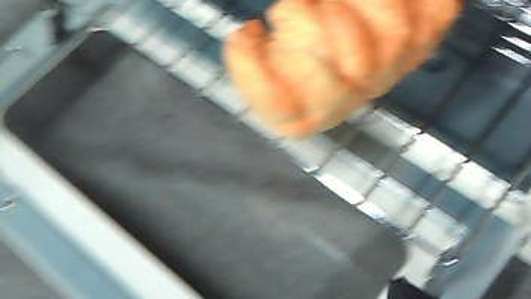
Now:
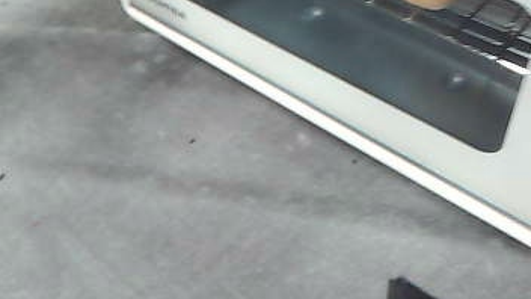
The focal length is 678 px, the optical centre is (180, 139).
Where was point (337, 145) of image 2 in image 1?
hidden
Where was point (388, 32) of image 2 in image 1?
hidden
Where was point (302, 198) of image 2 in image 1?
[279, 181]
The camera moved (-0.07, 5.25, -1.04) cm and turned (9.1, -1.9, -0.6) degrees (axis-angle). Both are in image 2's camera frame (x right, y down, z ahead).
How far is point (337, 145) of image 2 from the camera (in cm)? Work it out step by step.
Same point in image 1: hidden, so can't triangulate
Estimated depth: about 40.6 cm
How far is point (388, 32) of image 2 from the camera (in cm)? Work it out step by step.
Same point in image 1: hidden, so can't triangulate
Estimated depth: about 41.9 cm
